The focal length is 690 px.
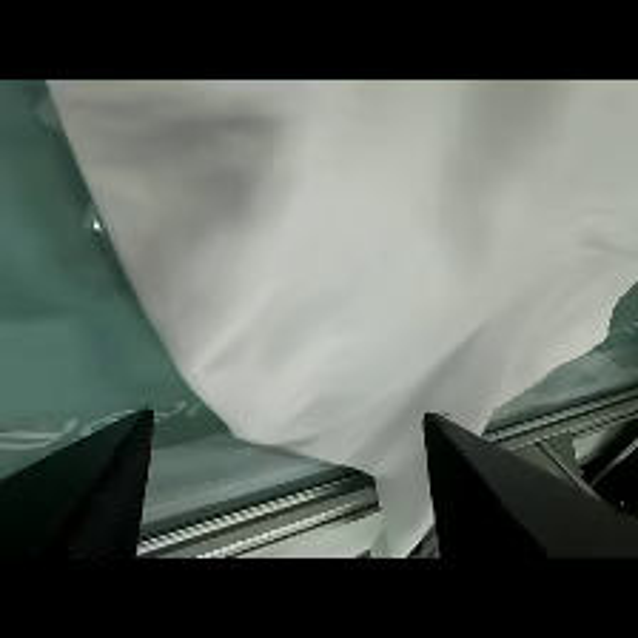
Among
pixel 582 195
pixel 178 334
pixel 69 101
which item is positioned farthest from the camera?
pixel 582 195

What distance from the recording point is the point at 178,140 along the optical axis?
152mm

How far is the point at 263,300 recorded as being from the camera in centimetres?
20.7

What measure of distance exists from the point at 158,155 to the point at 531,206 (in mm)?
155

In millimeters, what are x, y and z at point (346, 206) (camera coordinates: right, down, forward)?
(14, -36, 198)

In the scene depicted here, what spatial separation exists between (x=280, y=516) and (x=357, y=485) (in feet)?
0.158

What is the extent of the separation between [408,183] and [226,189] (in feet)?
0.210

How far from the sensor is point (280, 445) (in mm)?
272

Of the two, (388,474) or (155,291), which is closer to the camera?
(155,291)

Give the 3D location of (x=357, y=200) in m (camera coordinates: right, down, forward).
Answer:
(0.017, -0.038, 0.199)

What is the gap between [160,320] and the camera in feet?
0.618

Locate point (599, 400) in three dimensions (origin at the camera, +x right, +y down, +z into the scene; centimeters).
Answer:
(21.1, 4.9, 47.8)

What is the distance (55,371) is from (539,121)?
0.168 metres

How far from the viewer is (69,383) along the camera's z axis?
0.186m

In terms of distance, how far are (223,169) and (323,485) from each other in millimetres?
202

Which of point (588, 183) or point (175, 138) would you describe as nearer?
point (175, 138)

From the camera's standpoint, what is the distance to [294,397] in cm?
25.5

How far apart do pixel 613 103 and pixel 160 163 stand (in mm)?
169

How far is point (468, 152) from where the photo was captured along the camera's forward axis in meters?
0.212

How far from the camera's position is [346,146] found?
0.596ft

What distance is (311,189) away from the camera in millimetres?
185

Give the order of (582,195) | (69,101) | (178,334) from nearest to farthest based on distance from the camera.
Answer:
(69,101)
(178,334)
(582,195)

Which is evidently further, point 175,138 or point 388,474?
point 388,474
